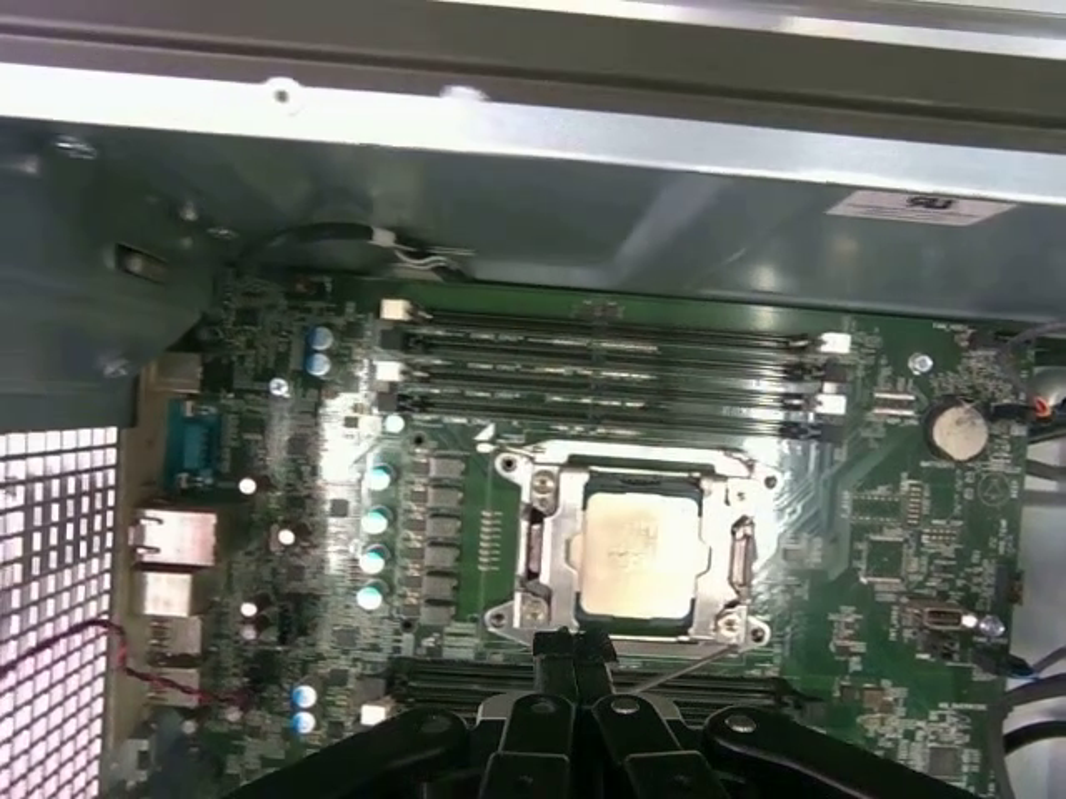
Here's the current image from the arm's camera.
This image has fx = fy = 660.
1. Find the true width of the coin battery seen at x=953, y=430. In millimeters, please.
23 millimeters
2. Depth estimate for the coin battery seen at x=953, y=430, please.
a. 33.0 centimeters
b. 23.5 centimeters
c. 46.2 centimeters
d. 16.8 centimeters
b.
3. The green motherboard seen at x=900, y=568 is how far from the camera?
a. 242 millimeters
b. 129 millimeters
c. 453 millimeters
a.
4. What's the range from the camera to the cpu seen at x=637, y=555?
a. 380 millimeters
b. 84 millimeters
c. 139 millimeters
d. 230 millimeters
d.
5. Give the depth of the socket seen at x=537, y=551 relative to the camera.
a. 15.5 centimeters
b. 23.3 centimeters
b.
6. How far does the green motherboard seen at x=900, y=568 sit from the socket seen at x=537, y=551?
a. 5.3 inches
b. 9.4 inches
a.
